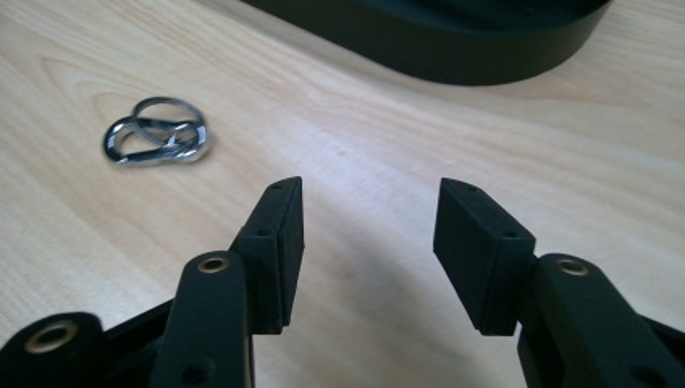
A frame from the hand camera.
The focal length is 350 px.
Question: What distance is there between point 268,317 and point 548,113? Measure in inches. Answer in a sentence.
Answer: Between point 268,317 and point 548,113, the distance is 5.8 inches.

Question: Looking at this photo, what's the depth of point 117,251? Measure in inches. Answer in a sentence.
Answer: Point 117,251 appears at a camera distance of 5.4 inches.

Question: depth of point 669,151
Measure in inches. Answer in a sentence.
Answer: The camera's distance to point 669,151 comes out to 5.7 inches.

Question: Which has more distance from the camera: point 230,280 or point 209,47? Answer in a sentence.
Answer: Checking point 209,47 against point 230,280, the farther from the camera turns out to be point 209,47.

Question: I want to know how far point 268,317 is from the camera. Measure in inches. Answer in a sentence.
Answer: Looking through the camera, point 268,317 is about 3.1 inches away.

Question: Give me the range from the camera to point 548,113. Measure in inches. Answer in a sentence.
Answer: From the lens, point 548,113 is about 6.2 inches away.

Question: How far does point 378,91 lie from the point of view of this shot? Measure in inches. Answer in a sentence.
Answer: Relative to the camera, point 378,91 sits at a depth of 6.5 inches.

